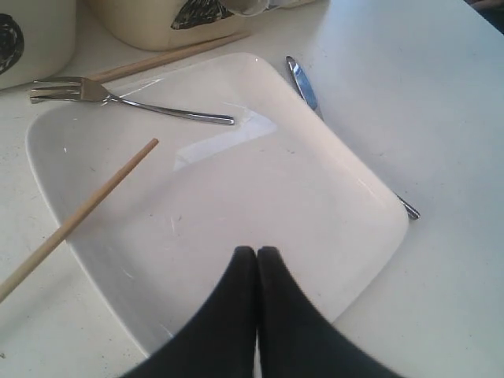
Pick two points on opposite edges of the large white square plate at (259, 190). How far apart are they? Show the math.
Physical size ≈ 24.4 cm
Edges: (68, 243), (364, 164)
Apparent size = √((364 - 68)² + (243 - 164)²) = 306 px
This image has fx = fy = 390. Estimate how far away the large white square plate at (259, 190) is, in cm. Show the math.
Depth = focal length · physical size / apparent size = 390 · 24.4 / 306 = 31.1 cm
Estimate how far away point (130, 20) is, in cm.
33.8
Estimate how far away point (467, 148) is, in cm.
43.2
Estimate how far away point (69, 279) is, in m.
0.24
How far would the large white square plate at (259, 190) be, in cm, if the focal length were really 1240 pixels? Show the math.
Depth = focal length · physical size / apparent size = 1240 · 24.4 / 306 = 98.9 cm
